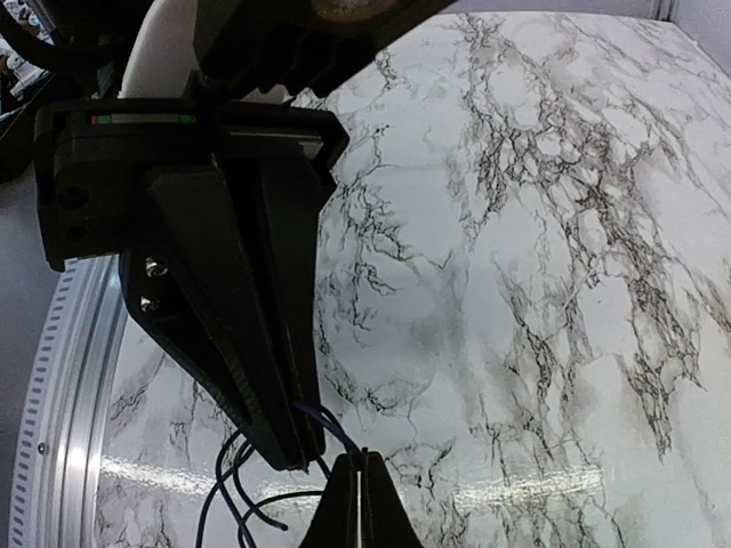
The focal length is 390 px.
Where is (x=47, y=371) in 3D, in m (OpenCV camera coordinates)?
(-0.290, 0.095, 0.284)

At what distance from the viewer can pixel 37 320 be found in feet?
1.048

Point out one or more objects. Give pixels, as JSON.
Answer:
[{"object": "strand", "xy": [328, 424]}]

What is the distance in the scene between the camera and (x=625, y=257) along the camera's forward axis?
9.26 inches

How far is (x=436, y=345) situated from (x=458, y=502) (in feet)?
0.313

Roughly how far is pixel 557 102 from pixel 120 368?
45.7 centimetres

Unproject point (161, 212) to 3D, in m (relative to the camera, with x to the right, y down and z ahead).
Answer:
(-0.043, -0.013, 0.079)

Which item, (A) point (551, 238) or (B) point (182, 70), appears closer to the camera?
(B) point (182, 70)

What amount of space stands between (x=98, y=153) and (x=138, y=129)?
1.4cm

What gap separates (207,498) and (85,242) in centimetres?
18.4

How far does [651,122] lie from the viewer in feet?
0.963

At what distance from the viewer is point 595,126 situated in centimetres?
30.2

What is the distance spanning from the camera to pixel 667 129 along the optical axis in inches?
11.28

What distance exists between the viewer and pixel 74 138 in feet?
0.234

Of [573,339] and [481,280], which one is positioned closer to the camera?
[573,339]

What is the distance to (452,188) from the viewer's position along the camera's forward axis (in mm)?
293

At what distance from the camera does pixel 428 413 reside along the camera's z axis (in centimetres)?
21.5
